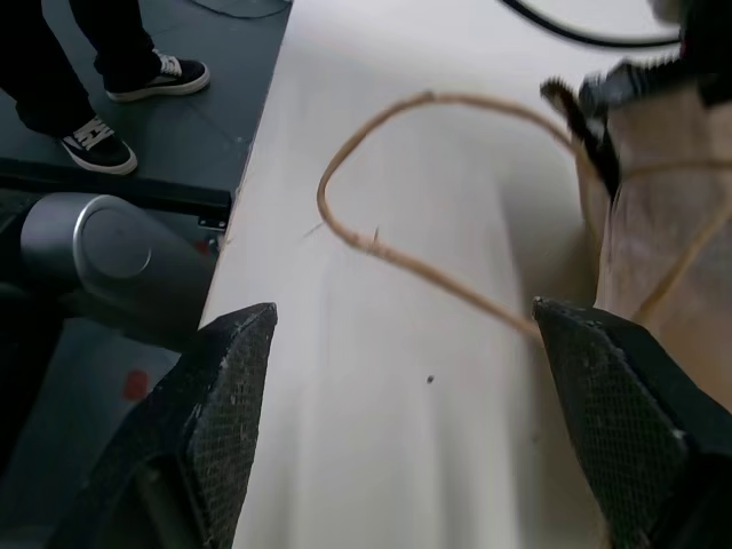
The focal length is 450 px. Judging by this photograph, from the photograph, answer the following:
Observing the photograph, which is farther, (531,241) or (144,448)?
(531,241)

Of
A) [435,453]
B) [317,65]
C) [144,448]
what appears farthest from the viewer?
[317,65]

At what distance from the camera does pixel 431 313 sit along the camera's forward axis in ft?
0.748

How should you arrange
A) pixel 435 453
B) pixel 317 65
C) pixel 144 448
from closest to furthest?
pixel 144 448, pixel 435 453, pixel 317 65

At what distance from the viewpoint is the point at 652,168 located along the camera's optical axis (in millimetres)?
165

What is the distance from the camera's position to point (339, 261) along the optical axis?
0.232 meters

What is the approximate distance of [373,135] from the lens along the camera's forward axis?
0.273m

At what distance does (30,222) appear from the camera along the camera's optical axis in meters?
0.306

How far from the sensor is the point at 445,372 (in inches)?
8.47

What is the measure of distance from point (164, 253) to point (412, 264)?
0.229 m

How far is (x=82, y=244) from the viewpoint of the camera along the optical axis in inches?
12.17

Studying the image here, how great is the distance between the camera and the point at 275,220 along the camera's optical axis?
0.776ft

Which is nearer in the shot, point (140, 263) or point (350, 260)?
point (350, 260)

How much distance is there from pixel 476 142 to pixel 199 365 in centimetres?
25.5

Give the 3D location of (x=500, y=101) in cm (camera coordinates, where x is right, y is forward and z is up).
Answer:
(9.5, 30.4, 11.7)

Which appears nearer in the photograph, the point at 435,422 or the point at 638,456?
the point at 638,456

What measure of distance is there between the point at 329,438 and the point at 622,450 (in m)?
0.140

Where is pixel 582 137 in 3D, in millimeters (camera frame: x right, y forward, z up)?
(95, 190, 58)

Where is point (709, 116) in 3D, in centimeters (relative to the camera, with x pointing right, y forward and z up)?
(12.2, 15.5, 5.5)

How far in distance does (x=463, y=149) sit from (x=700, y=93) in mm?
137

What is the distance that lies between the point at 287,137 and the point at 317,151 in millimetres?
19

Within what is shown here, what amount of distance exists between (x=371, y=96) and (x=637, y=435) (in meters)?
0.263

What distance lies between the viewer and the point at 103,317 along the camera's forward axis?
1.139 ft
